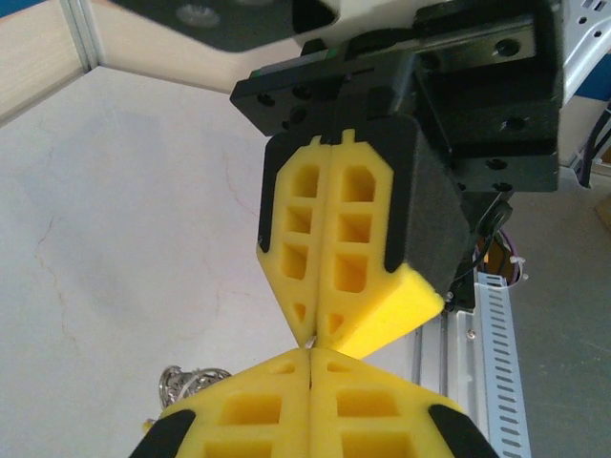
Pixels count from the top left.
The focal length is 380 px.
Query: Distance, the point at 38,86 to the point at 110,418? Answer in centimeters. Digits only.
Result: 68
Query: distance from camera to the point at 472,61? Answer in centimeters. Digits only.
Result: 10
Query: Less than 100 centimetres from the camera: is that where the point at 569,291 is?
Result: Yes
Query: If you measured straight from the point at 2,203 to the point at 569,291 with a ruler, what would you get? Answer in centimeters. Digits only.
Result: 79
